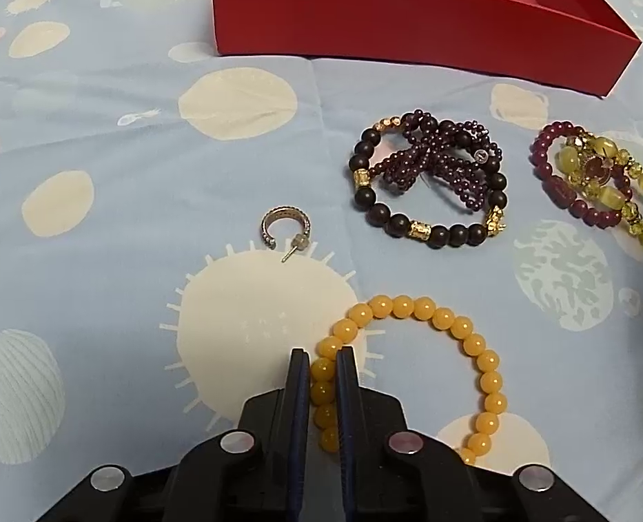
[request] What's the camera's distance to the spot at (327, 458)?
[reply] 0.116 meters
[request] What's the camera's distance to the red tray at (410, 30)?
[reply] 0.184 meters
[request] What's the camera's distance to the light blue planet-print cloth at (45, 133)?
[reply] 0.166 meters
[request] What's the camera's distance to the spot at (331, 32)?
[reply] 0.186 meters
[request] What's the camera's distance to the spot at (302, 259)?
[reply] 0.147 meters
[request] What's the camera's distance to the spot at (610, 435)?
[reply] 0.122 meters
